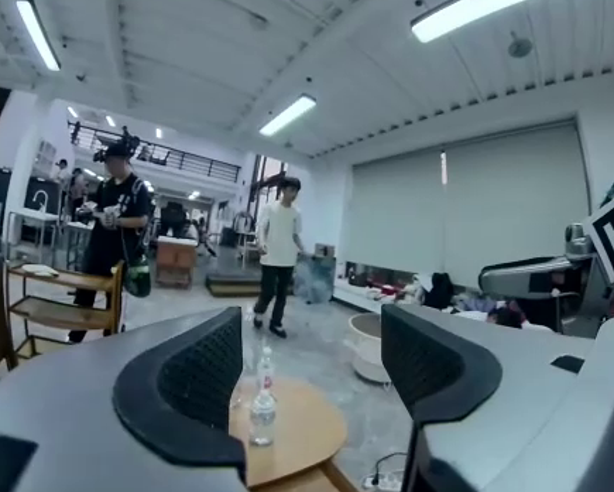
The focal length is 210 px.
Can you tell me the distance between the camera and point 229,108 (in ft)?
8.688

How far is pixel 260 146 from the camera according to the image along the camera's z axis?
3.761 meters

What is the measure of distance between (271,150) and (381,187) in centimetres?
223.5

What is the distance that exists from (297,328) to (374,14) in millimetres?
3122

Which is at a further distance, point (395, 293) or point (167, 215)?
point (167, 215)

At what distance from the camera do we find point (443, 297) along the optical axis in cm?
229.7

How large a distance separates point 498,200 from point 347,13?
8.446 feet

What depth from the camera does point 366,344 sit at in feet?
5.182

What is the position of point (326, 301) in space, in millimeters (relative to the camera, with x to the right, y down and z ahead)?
(339, 977, 3744)

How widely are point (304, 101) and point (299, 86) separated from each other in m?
0.418

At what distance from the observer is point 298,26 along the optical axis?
1.225 metres

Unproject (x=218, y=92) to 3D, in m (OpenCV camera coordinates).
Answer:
(-1.215, -1.992, 2.259)

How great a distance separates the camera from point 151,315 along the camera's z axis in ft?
6.783

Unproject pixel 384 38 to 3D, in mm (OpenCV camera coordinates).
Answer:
(686, -1750, 1247)

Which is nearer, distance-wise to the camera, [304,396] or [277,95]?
[304,396]

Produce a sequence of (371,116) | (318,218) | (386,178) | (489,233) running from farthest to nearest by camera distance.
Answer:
(318,218)
(386,178)
(371,116)
(489,233)

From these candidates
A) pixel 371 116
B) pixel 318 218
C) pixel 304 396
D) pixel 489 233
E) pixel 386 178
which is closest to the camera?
pixel 304 396

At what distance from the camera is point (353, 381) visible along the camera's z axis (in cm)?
163.0

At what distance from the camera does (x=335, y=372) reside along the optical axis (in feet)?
5.717

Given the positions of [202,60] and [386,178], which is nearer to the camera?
[202,60]

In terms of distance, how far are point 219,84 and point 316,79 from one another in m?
1.252

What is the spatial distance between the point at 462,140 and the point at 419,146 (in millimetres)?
605

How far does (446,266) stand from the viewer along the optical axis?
2557mm
